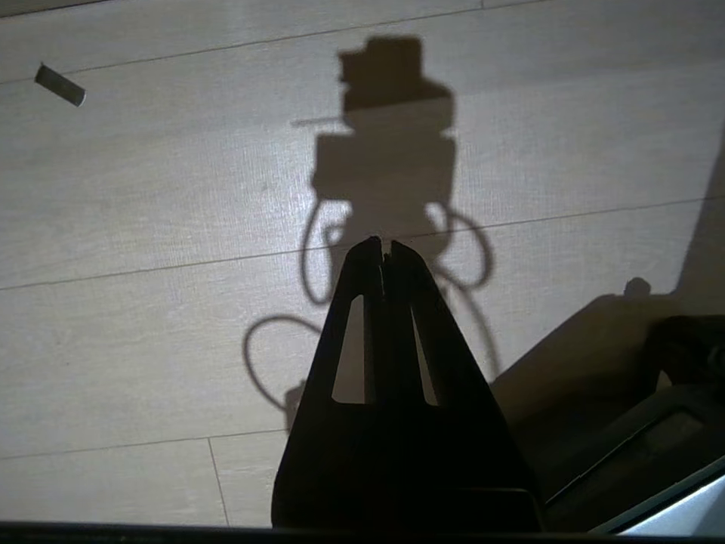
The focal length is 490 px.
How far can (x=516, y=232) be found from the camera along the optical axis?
0.490m

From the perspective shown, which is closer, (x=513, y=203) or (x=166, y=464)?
(x=513, y=203)

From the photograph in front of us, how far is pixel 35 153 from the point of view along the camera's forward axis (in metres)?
0.461

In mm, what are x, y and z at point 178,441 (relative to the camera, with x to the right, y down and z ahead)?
(-207, 191, 540)

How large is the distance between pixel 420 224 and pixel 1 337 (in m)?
0.461

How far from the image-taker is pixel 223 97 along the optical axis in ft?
1.484

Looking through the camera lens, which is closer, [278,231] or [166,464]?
[278,231]

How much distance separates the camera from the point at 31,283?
1.617 ft

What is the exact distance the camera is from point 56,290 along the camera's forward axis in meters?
0.495

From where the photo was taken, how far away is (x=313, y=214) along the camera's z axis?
0.481 metres

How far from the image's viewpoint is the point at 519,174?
1.563ft

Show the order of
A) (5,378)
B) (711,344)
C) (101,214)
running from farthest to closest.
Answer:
1. (5,378)
2. (101,214)
3. (711,344)

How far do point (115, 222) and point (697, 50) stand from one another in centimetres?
56.6

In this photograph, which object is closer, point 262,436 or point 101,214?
point 101,214

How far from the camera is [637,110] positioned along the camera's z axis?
465 mm

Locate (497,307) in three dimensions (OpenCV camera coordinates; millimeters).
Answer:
(137, 36, 508)

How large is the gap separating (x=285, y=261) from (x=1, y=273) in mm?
297

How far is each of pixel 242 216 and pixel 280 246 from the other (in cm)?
4.7

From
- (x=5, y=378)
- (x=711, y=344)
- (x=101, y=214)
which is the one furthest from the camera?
(x=5, y=378)

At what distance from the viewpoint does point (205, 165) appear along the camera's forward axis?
467 mm

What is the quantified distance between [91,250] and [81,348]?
11.1cm

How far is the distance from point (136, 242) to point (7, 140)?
15.4 centimetres

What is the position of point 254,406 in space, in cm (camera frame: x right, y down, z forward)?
(-11.9, 14.7, 53.0)
